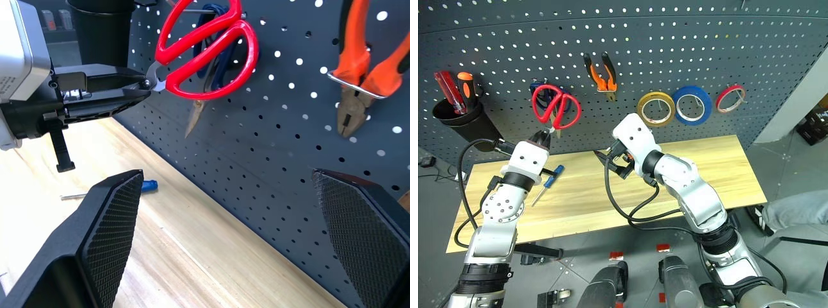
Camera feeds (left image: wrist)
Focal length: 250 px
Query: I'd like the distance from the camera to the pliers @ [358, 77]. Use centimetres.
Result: About 17.8 cm.
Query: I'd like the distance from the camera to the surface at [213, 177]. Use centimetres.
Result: About 40.8 cm.
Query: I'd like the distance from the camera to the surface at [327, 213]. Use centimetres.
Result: About 9.5 cm.
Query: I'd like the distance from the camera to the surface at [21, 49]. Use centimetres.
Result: About 12.9 cm.
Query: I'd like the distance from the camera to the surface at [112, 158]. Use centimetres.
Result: About 49.3 cm.
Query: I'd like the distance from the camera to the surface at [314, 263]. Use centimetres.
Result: About 32.7 cm.
